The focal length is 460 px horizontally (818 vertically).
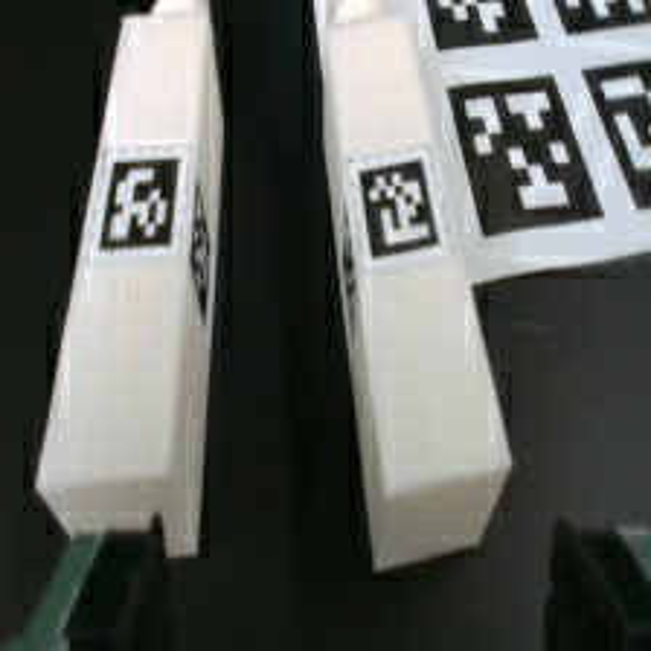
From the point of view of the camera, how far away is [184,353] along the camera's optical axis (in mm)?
125

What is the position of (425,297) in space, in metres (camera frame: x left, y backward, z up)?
(-0.026, -0.124, 0.003)

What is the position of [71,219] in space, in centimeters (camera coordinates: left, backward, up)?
(9.8, -17.4, 2.1)

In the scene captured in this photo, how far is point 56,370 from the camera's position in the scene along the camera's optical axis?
152 millimetres

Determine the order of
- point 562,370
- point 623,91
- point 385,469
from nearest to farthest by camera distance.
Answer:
1. point 385,469
2. point 562,370
3. point 623,91

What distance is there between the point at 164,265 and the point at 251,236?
47 millimetres

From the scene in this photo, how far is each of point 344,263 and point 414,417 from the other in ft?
0.160

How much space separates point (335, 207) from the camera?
0.539ft

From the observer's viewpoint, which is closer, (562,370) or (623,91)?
(562,370)

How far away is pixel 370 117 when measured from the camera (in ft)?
0.490

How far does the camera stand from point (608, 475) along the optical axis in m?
0.139

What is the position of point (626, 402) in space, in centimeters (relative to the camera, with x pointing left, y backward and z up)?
(-9.5, -14.7, -1.5)

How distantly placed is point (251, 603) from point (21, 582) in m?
0.065

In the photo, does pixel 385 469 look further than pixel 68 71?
No

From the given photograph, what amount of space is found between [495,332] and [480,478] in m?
0.055

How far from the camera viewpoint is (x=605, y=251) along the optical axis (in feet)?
0.550

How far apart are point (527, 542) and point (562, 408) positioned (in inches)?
1.19

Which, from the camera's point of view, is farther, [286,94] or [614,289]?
[286,94]

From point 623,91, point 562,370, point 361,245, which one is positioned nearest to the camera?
point 361,245

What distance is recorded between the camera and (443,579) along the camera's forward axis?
128 mm

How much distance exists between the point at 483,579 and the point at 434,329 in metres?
0.043

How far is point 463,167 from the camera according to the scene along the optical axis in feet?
0.595

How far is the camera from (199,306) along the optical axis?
0.466 feet
